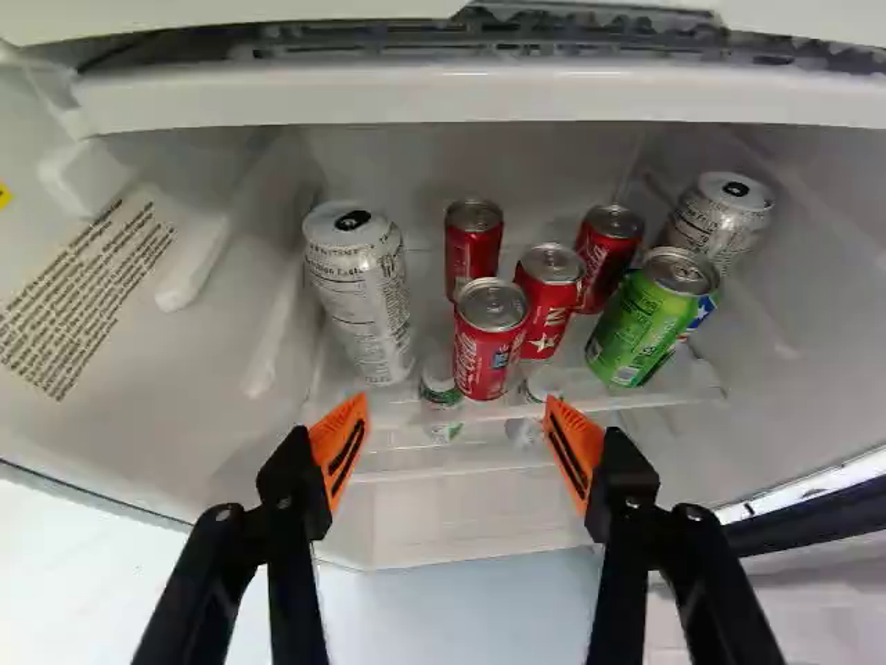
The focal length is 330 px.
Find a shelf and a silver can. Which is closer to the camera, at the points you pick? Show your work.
Shelf: pixel (665, 383), depth ≈ 31.7 cm
Silver can: pixel (717, 218), depth ≈ 23.5 cm
Compare the depths: 23.5 < 31.7
Closer to the camera: silver can
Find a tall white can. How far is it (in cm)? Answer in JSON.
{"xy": [363, 298], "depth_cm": 22.4}
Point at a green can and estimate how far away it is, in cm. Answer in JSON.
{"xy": [643, 323], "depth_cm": 25.0}
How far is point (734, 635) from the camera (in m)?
0.079
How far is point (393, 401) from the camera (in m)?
0.321
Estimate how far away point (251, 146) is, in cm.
22.9
